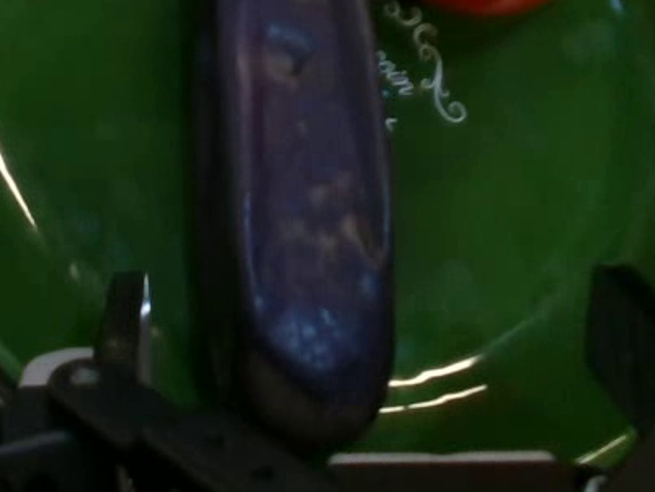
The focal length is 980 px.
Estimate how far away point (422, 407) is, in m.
0.229
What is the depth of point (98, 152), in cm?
24.5
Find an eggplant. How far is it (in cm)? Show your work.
Location: (291, 175)
Edge pixels: (197, 93), (377, 90)
Span in pixels = sqrt((377 - 197)^2 + (93 - 90)^2) = 180 px
Physical span ≈ 4.1 cm
Distance = focal length * physical span / span in pixels = 980 * 4.1 / 180 = 22.3 cm
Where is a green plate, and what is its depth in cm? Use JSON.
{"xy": [23, 30], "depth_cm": 25.1}
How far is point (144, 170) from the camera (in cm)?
24.5
